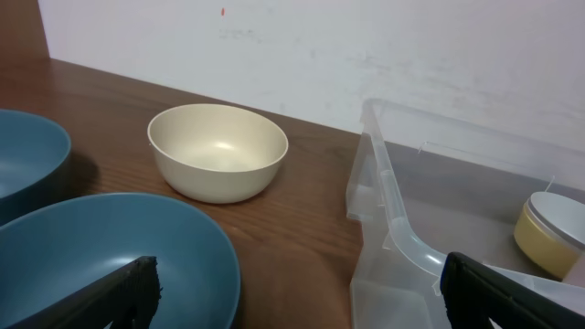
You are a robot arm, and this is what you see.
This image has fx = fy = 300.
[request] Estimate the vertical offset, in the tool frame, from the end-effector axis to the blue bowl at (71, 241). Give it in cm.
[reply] 8.6 centimetres down
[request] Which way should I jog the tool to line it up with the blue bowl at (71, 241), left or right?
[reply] left
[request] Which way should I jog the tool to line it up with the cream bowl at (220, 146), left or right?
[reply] left
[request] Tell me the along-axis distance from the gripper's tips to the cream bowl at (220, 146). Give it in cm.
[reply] approx. 34.2 centimetres
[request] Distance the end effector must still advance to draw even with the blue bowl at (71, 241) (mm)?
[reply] approx. 113 millimetres
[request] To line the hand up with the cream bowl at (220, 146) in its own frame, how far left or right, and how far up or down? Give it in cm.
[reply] 11.2 centimetres left, 9.9 centimetres down
